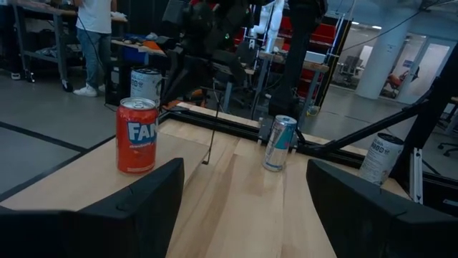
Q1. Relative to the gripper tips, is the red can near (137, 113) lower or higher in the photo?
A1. In the photo, the red can near (137, 113) appears higher than the gripper tips.

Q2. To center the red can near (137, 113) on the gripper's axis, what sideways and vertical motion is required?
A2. Shift 15.5 cm to the left and 4.1 cm down.

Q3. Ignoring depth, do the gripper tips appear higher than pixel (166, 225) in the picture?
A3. Yes.

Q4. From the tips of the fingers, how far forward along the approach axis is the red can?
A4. Close to 24.8 cm.

